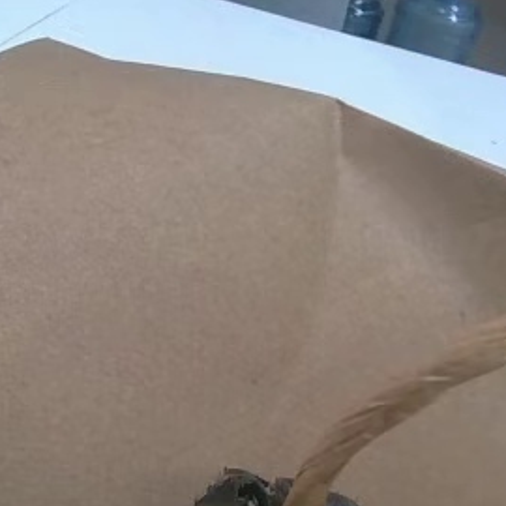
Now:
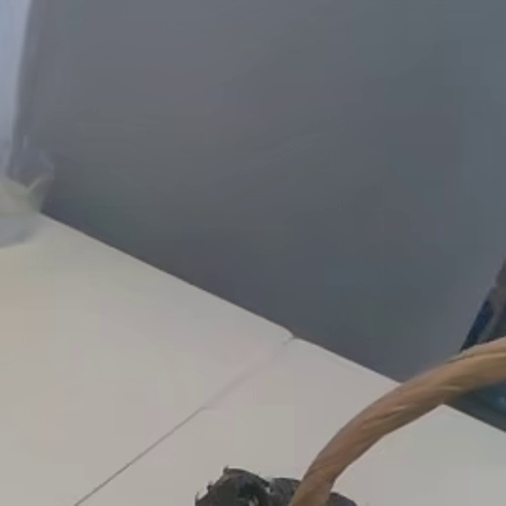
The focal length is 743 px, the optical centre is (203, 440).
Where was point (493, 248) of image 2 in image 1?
out of view
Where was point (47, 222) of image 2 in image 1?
out of view
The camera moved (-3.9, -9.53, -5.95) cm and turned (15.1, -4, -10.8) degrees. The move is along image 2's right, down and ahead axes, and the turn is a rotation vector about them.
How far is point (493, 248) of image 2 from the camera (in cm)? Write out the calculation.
In image 1: out of view, so can't triangulate
Depth by eye ≈ 78.2 cm
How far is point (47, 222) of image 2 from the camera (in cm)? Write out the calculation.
In image 1: out of view, so can't triangulate
Depth by eye ≈ 70.4 cm
